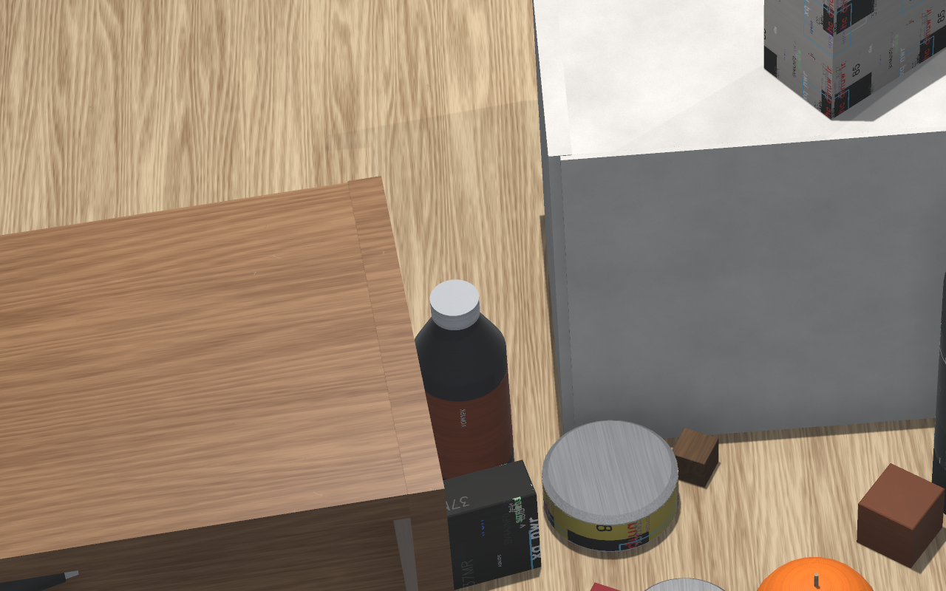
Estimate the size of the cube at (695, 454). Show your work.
True size: about 3.2 cm
Edge pixels: (687, 482), (702, 434)
Size in the image = sqrt((702 - 687)^2 + (482 - 434)^2) = 50 px
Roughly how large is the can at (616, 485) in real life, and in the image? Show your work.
True size: about 8.4 cm
Edge pixels: (543, 488), (678, 483)
Size in the image = sqrt((678 - 543)^2 + (488 - 483)^2) = 135 px
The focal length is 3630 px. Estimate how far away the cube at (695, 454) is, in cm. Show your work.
Depth = focal length * true size / size in the image = 3630 * 3.2 / 50 = 232.3 cm
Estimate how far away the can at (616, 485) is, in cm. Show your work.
Depth = focal length * true size / size in the image = 3630 * 8.4 / 135 = 225.9 cm
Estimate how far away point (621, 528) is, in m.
2.235
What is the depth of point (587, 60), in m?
2.185
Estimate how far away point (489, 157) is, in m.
2.498
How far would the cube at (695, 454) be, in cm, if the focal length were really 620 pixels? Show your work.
Depth = focal length * true size / size in the image = 620 * 3.2 / 50 = 39.7 cm
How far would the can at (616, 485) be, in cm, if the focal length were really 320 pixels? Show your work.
Depth = focal length * true size / size in the image = 320 * 8.4 / 135 = 19.9 cm
